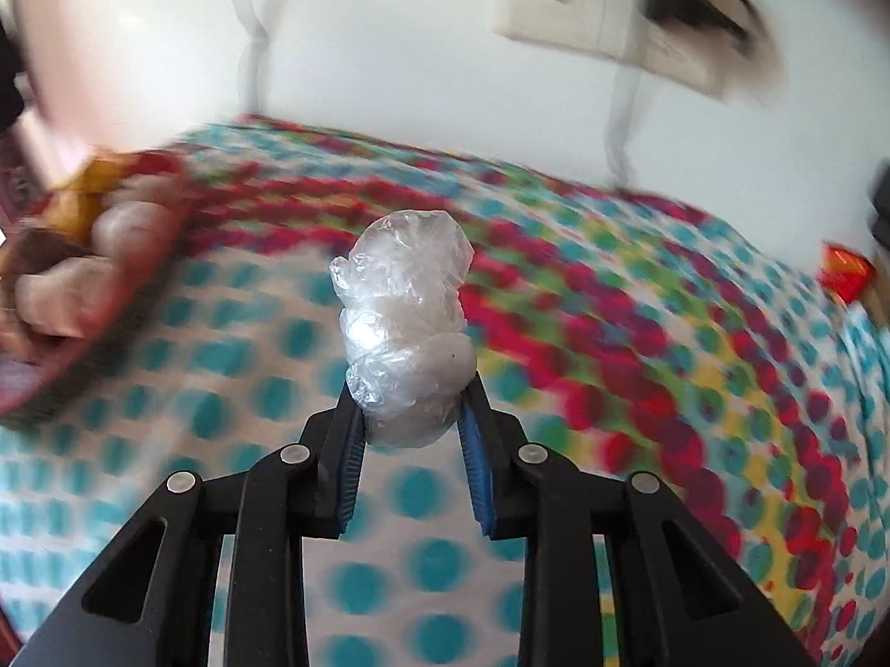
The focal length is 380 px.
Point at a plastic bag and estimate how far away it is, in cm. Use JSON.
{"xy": [411, 354], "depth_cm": 9.8}
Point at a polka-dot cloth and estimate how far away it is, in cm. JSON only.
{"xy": [638, 338], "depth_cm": 19.5}
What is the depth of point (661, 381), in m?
0.174
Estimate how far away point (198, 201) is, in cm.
30.5
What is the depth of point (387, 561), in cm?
12.6
